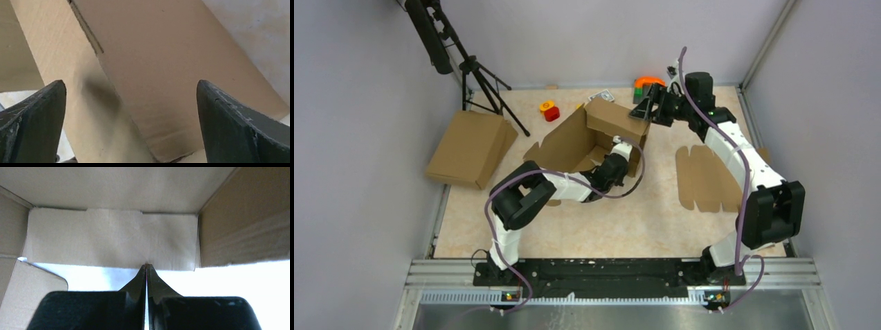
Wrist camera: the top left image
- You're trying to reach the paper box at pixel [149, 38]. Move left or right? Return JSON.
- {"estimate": "right"}
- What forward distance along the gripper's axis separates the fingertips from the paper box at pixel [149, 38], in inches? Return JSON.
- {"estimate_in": 2.1}
